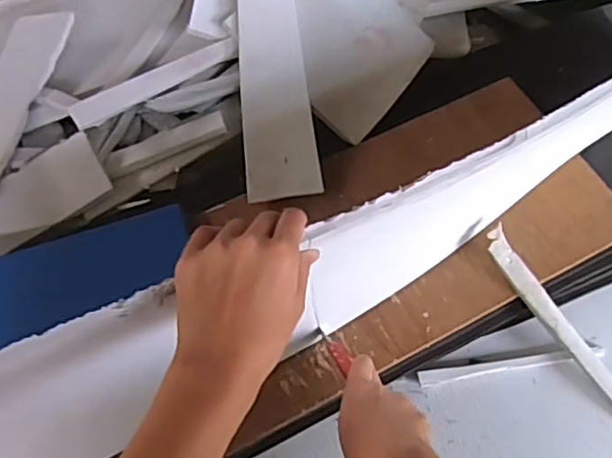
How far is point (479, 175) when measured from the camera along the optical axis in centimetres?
59.3

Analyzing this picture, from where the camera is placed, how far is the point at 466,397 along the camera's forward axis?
622 mm

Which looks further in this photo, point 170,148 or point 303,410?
point 170,148

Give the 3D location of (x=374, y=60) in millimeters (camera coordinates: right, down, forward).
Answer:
(79, -192, 701)

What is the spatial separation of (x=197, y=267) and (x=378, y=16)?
46.3 centimetres

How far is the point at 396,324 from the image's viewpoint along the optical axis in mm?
591

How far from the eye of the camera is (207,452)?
31.4cm

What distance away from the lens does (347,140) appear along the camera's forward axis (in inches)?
26.76

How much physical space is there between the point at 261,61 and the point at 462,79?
0.773 feet

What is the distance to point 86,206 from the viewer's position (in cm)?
66.6

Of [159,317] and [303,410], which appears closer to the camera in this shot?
[159,317]

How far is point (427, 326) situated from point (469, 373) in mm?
88

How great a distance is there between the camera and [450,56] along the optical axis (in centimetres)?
72.3

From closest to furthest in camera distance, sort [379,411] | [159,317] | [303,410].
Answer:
[159,317]
[379,411]
[303,410]

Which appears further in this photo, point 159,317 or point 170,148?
point 170,148

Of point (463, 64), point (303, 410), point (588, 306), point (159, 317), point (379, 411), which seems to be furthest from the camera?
point (463, 64)

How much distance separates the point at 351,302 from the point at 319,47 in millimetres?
288

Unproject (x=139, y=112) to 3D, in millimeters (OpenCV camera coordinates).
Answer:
(-192, -137, 740)

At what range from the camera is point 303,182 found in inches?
25.59

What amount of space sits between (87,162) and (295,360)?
0.994 ft

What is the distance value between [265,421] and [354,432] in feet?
0.428

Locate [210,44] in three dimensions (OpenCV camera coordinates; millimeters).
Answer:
(-105, -207, 701)

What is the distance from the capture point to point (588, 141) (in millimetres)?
647
